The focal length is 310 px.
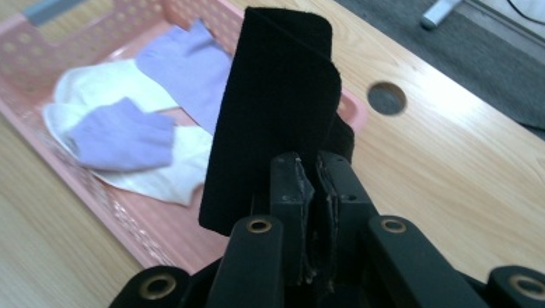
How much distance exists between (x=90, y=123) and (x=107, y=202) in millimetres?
99

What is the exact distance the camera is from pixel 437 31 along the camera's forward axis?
48.38 inches

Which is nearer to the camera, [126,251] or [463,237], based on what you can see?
[126,251]

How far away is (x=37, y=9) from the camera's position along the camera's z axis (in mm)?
284

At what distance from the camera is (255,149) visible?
0.389 feet

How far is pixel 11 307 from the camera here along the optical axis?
10.35 inches

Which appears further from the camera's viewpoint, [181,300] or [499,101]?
[499,101]

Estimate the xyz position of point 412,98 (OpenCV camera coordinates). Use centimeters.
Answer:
(17.2, -6.8, 36.9)

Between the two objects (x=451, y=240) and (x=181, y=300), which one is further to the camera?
(x=451, y=240)

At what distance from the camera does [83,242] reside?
11.23 inches

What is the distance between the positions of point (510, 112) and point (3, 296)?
1.413m

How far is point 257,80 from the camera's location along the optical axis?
0.108 meters

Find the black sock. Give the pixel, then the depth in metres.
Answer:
(275, 111), 0.111 metres

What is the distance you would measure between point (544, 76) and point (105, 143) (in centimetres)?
153.4

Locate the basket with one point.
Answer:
(88, 177)

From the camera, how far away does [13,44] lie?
0.930 ft

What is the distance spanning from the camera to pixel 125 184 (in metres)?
0.300

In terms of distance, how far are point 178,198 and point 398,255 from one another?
26.8 centimetres

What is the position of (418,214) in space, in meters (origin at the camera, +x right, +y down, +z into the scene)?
(0.152, 0.064, 0.313)
